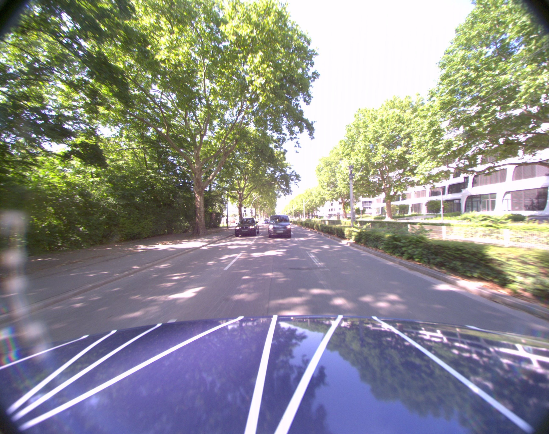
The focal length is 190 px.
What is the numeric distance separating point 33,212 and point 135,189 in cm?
941

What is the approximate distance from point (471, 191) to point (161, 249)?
1911 inches

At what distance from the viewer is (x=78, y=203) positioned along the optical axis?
10.7 meters

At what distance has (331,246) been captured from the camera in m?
11.2

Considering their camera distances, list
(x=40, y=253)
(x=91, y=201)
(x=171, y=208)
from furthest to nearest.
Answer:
(x=171, y=208), (x=91, y=201), (x=40, y=253)

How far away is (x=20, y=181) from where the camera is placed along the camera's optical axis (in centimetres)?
798

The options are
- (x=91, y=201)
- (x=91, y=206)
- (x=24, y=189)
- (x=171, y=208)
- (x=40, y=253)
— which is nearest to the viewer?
(x=24, y=189)

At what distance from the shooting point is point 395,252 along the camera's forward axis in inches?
281

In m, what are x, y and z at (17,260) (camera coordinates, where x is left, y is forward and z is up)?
(10.72, 8.01, -1.71)

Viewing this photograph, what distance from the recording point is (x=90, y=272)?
21.1ft

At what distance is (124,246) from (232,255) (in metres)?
8.36

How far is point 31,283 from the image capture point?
5.34 m

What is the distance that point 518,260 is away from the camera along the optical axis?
359cm

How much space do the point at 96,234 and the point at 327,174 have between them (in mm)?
56321

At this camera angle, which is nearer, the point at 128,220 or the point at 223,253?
the point at 223,253

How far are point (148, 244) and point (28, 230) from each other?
5.64m

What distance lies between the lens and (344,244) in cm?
1137

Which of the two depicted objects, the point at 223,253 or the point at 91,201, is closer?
the point at 223,253

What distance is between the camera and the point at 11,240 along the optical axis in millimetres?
7601

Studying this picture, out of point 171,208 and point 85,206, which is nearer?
point 85,206

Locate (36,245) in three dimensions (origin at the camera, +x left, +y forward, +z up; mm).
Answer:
(10644, 8590, -1189)

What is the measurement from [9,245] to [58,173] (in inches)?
202

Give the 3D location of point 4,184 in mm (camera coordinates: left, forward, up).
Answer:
(10092, 7178, 1307)
